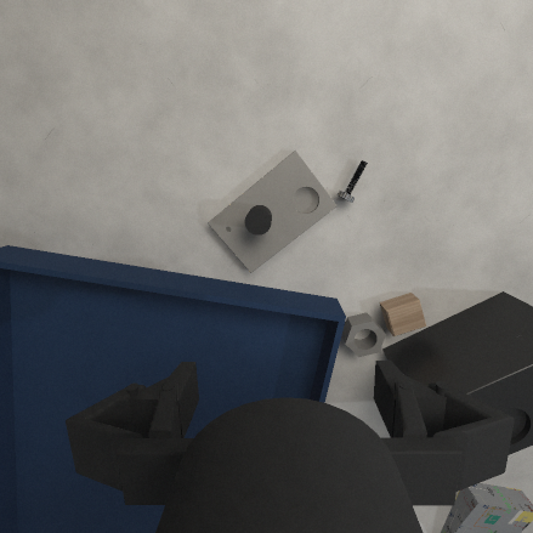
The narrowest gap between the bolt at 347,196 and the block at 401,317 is 97 mm.
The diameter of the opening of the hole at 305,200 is 22 mm.
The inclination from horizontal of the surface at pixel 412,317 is 0 degrees.
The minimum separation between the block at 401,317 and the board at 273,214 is 98 mm.
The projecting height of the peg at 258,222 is 27 mm.
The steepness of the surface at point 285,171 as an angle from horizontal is 0 degrees.
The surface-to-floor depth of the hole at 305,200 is 5 mm.
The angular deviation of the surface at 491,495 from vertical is 0 degrees.
